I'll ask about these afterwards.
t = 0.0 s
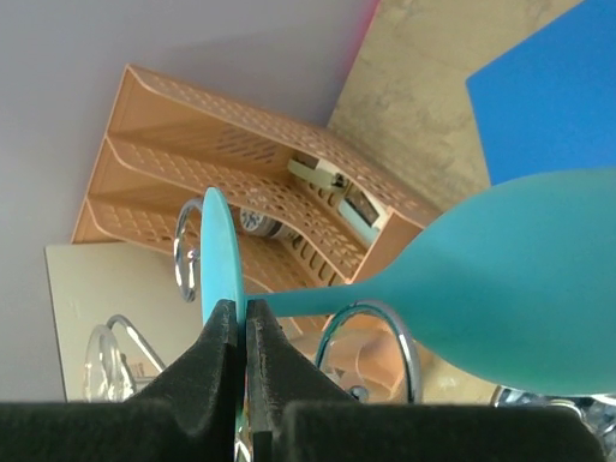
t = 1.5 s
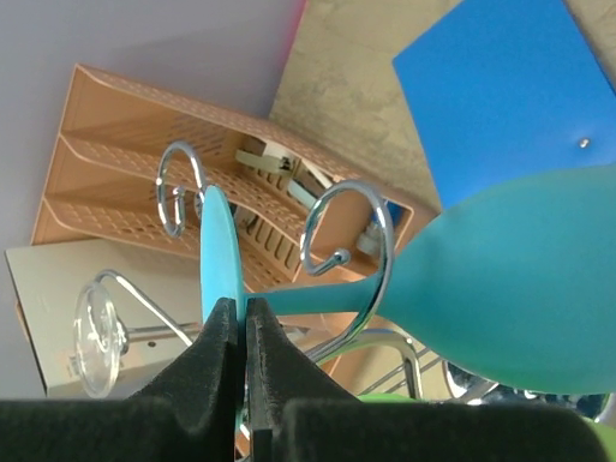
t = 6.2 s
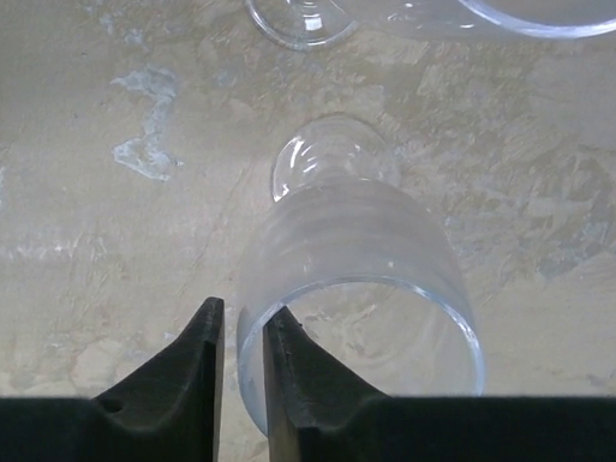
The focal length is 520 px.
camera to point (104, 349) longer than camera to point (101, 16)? yep
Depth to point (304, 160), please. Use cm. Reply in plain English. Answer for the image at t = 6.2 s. Somewhere near 29.2 cm.
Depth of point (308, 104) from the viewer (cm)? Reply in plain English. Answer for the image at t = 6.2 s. I'd say 28.2 cm.
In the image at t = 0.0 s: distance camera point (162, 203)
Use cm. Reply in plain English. I'd estimate 62.7 cm.
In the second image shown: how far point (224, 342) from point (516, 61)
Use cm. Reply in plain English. Around 47.0 cm, point to point.
